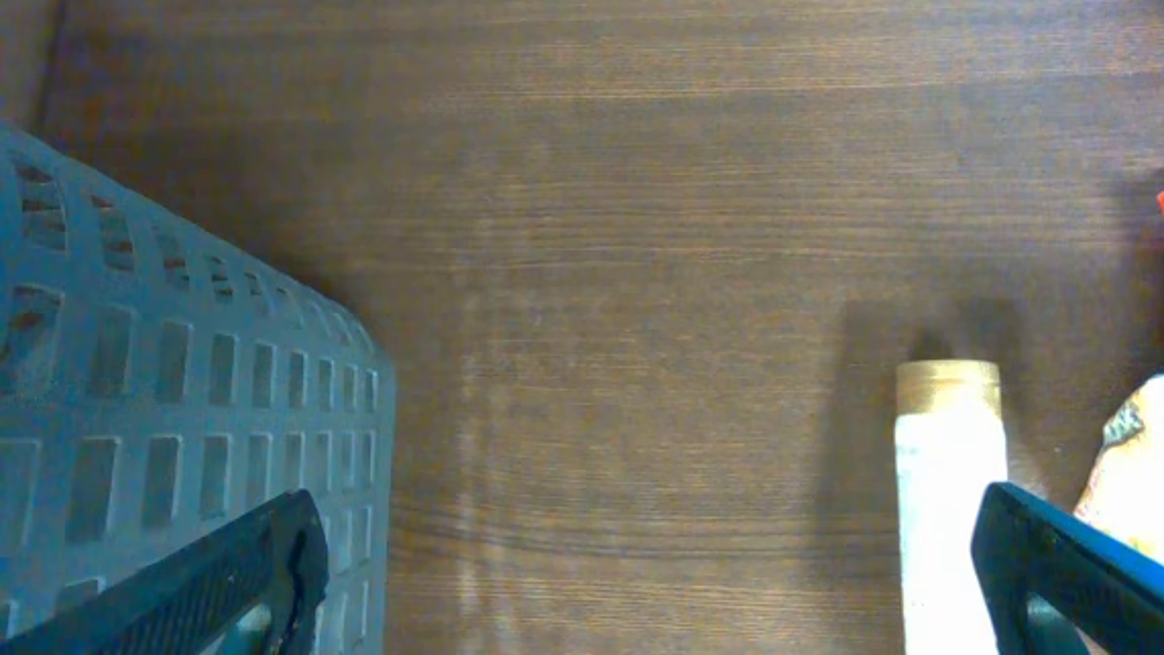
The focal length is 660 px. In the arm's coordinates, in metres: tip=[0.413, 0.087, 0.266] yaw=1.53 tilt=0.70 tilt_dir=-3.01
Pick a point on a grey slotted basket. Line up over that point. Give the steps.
Grey slotted basket: at (196, 379)
Where the gripper would land: (722, 467)
Offset right in the image ≈ -0.166 m
Offset up in the image ≈ 0.030 m
Image right, in the arm's axes = (cos(yaw), sin(yaw)) = (cos(1.53), sin(1.53)) = (0.041, 0.999)
Image up, in the arm's axes = (-sin(yaw), cos(yaw)) = (-0.999, 0.041)
Move = offset right * image right + offset up * image up = -0.166 * (0.041, 0.999) + 0.030 * (-0.999, 0.041) = (-0.037, -0.165) m
Goal = tip + move = (0.413, 0.087) + (-0.037, -0.165) = (0.376, -0.078) m
Length of the move = sqrt((-0.037)^2 + (-0.165)^2) = 0.169 m
Lined up to begin with (within 0.02 m)? 0.169 >= 0.02, so no
